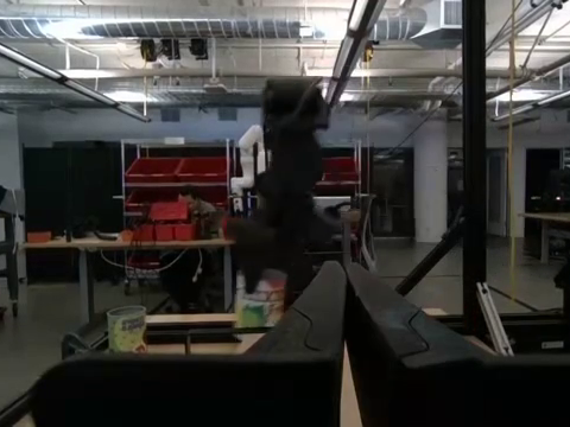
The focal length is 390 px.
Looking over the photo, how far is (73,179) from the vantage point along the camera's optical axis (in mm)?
4296

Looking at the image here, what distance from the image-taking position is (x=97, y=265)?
3.685 metres

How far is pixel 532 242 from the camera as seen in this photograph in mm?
4636

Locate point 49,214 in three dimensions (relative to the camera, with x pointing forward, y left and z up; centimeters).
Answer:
(421.1, 246.4, -0.8)

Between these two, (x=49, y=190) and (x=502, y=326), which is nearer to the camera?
(x=502, y=326)

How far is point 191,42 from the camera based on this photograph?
3.786 meters

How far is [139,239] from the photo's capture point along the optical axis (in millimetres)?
2994

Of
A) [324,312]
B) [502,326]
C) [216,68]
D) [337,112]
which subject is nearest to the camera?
[324,312]

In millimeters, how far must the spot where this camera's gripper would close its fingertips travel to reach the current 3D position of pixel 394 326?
42

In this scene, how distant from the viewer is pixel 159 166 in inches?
157.70

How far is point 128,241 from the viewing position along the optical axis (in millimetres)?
2997

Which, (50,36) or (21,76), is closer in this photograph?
(50,36)

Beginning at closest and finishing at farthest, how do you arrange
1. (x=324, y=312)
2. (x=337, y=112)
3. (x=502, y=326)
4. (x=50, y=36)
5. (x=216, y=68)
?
(x=324, y=312)
(x=502, y=326)
(x=50, y=36)
(x=216, y=68)
(x=337, y=112)

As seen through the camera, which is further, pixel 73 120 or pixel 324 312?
pixel 73 120

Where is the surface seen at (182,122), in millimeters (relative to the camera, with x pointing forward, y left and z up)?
(4945, 1278, 1139)

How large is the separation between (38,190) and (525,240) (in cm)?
574.2

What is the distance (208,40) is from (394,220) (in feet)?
9.313

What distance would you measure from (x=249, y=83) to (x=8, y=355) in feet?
10.945

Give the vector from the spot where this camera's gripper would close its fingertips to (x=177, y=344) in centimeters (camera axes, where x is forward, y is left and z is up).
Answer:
(66.4, 22.9, -23.9)

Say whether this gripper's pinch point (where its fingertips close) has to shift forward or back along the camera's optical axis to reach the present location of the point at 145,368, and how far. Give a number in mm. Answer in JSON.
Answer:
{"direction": "back", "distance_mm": 71}

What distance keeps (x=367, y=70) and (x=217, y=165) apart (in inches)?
72.08

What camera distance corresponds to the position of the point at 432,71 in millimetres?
3936

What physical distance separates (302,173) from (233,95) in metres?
4.544

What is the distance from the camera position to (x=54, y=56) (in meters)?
4.041

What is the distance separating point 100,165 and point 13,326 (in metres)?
1.764

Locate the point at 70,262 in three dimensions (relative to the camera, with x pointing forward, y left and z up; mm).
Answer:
(4800, 2565, -594)

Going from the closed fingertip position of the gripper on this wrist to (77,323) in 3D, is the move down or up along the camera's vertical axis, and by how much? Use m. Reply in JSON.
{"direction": "down", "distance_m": 0.957}
